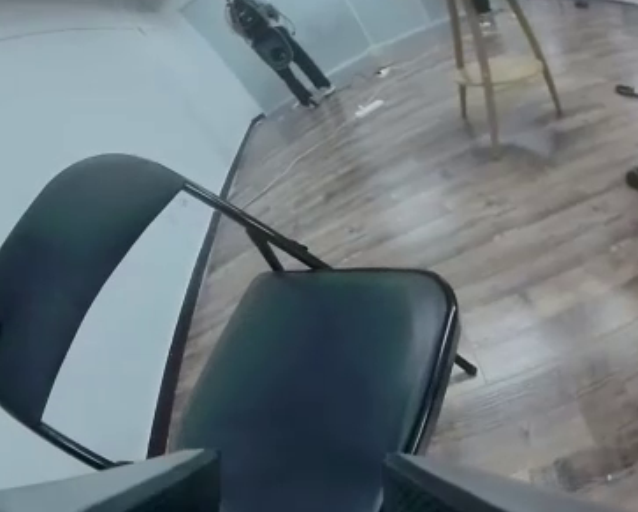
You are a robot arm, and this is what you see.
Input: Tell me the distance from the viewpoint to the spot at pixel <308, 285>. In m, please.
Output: 0.405
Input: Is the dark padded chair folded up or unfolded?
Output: Unfolded
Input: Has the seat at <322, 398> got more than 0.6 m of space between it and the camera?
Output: No
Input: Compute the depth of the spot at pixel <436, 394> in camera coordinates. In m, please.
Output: 0.223
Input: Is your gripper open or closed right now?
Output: It's open
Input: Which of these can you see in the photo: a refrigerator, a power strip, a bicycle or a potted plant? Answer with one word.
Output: Strip
